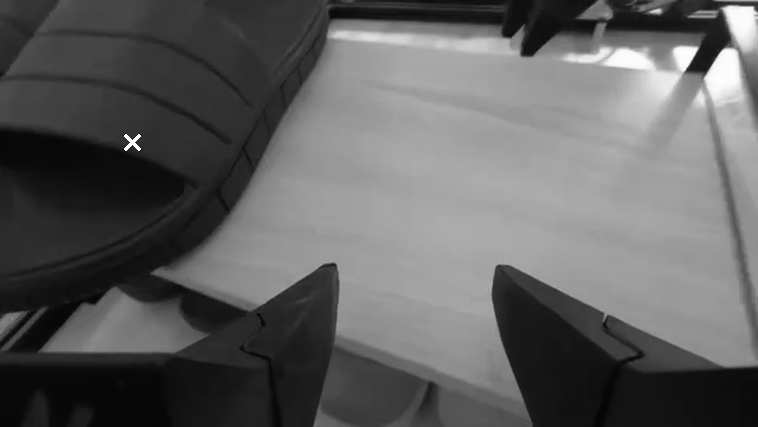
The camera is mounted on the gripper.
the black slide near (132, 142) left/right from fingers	Left 4in
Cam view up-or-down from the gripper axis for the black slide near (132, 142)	Up
